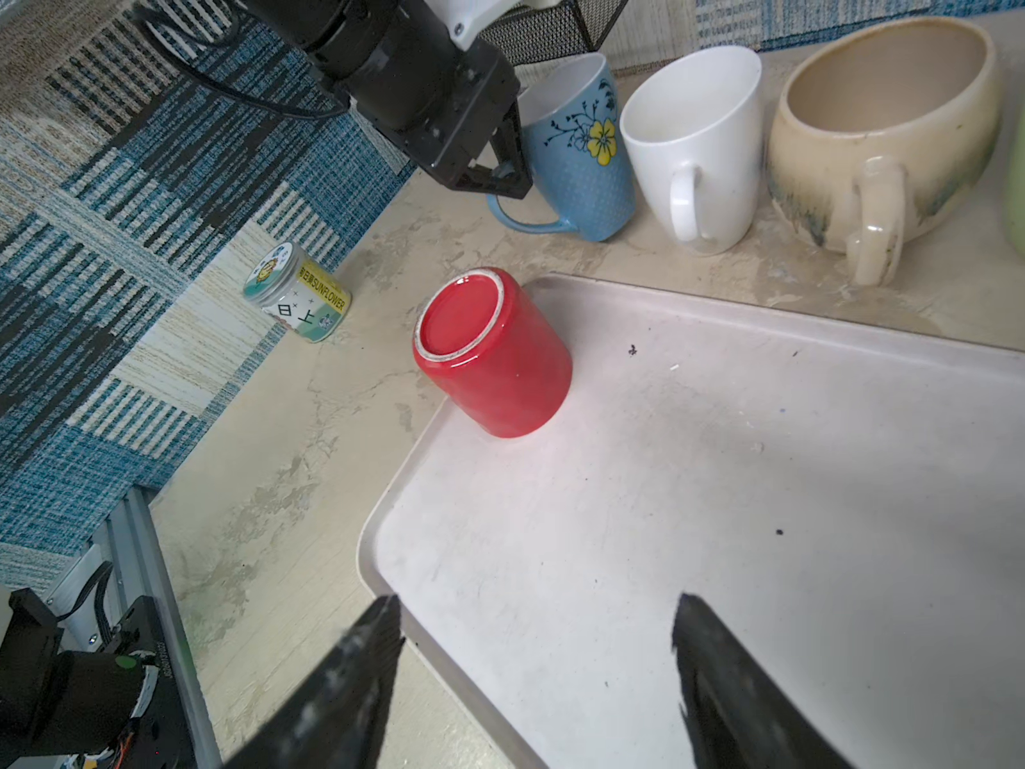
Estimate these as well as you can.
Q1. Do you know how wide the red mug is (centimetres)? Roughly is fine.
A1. 8 cm.

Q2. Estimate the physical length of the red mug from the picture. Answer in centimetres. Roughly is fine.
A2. 12 cm.

